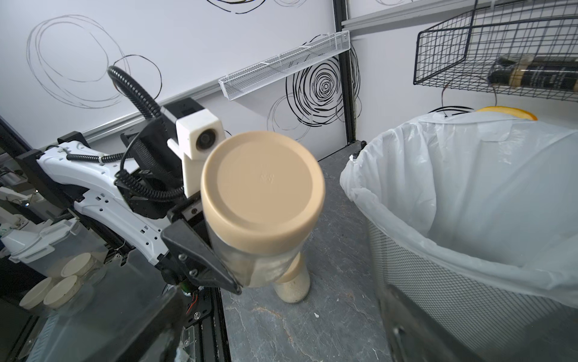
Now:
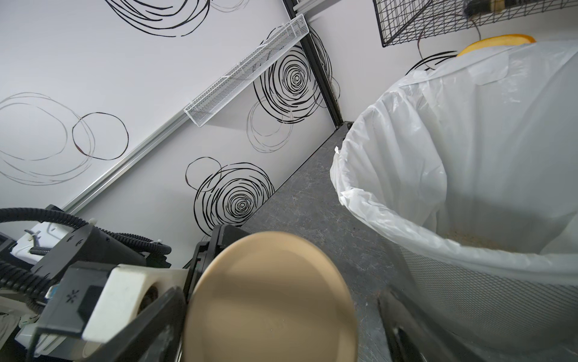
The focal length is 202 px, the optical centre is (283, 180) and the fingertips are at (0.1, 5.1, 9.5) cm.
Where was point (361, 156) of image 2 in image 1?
[372, 168]
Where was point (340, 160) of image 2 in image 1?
[355, 165]
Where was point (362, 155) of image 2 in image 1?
[374, 167]
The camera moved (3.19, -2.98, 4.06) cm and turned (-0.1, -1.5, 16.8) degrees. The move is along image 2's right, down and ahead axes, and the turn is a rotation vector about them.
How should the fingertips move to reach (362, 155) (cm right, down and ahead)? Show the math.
Match in image 1: (374, 167)
Lens distortion: small, but non-square pixels can throw off triangulation
Depth ≈ 27.0 cm
Right of the camera ≈ 10.6 cm
Down from the camera ≈ -3.1 cm
From the fingertips = (right, down, depth) − fingertips = (10.6, -3.1, 27.0) − (0.1, 5.1, 9.5) = (10.5, -8.2, 17.5) cm
Between the fingers? no
